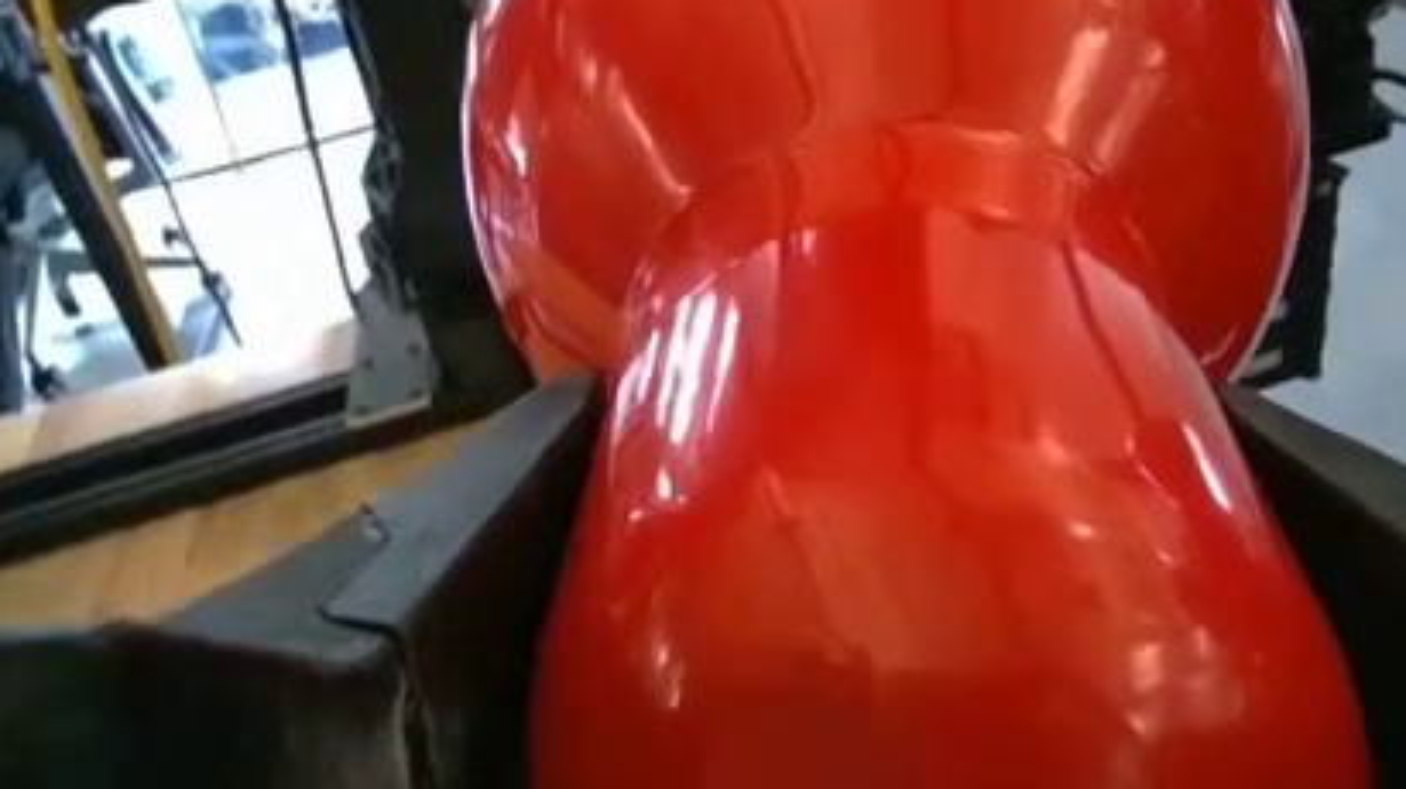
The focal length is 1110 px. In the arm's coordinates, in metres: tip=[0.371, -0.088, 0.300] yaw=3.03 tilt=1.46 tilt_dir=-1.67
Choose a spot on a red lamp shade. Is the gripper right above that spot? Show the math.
Red lamp shade: at (886, 125)
Going straight down, the gripper lands at: (874, 433)
Error right in the image ~ 0.006 m
Error up in the image ~ 0.005 m
Image right, in the arm's axes = (cos(yaw), sin(yaw)) = (cos(3.03), sin(3.03)) = (-0.994, 0.111)
Image up, in the arm's axes = (-sin(yaw), cos(yaw)) = (-0.111, -0.994)
Move = error right * image right + error up * image up = 0.006 * (-0.994, 0.111) + 0.005 * (-0.111, -0.994) = (-0.007, -0.004) m
New position = tip + move = (0.371, -0.088) + (-0.007, -0.004) = (0.364, -0.092) m
Length of the move = sqrt((-0.007)**2 + (-0.004)**2) = 0.008 m
Lined up (within 0.02 m)? 0.008 < 0.02, so yes
